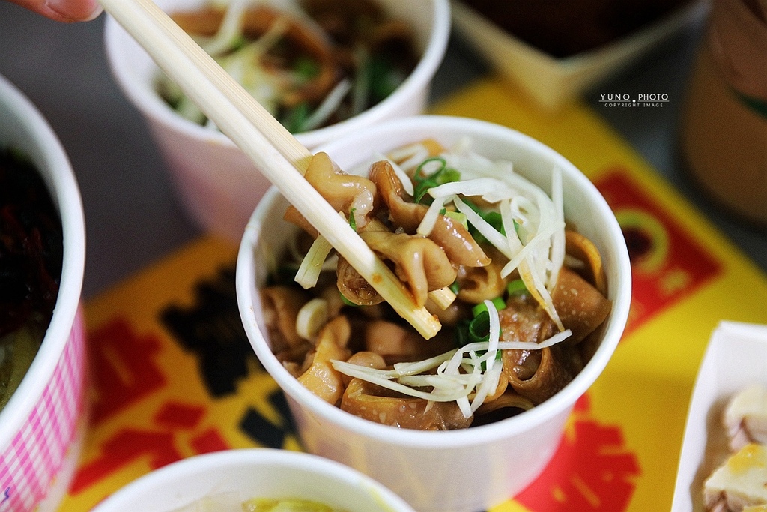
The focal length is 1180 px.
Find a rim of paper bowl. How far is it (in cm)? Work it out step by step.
Pixel: (473, 431)
Edges: (246, 324), (629, 284)
Apparent size = √((629 − 246)² + (324 − 284)²) = 385 px
True size ≈ 11.2 cm
Depth = focal length × true size / apparent size = 1180 × 11.2 / 385 = 34.3 cm
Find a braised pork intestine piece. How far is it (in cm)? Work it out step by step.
Pixel: (401, 408)
Edges: (344, 396), (470, 423)
Apparent size = √((470 − 344)² + (423 − 396)²) = 129 px
True size ≈ 3.8 cm
Depth = focal length × true size / apparent size = 1180 × 3.8 / 129 = 34.8 cm
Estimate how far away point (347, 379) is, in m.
0.356
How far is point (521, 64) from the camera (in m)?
0.476
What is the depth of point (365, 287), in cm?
34.9
